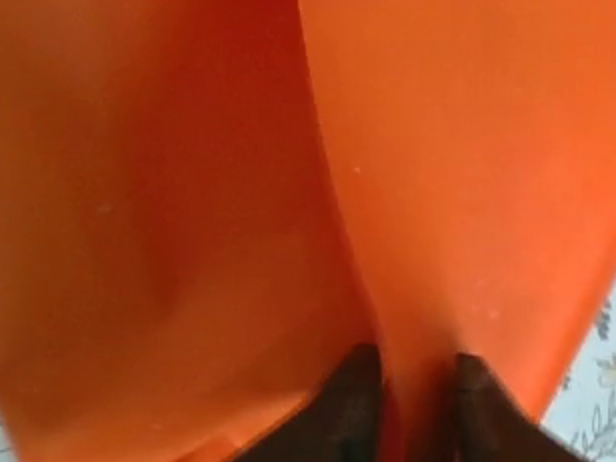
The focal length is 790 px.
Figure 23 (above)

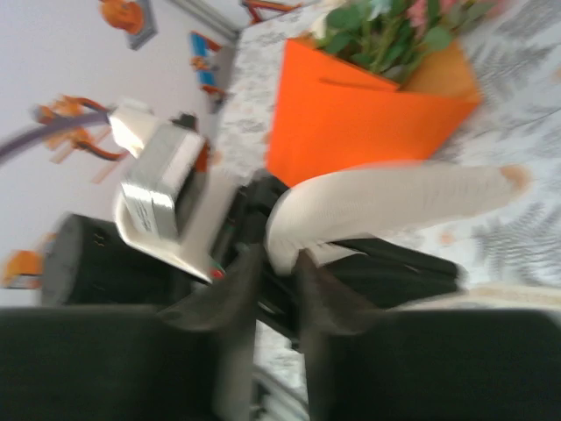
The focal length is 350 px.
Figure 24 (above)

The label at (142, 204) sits 0.15 meters from the camera.
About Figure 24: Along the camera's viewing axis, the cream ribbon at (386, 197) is 0.17 meters out.
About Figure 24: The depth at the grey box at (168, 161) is 0.15 meters.
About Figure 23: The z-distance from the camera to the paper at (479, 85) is 0.15 meters.
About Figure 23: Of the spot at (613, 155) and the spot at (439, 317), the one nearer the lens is the spot at (439, 317).
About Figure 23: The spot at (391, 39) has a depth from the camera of 0.15 meters.
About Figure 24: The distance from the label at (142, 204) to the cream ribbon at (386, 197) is 0.11 meters.
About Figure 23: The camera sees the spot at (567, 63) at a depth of 0.16 meters.
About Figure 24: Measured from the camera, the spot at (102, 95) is 0.73 meters away.
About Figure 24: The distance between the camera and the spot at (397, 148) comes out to 0.46 meters.
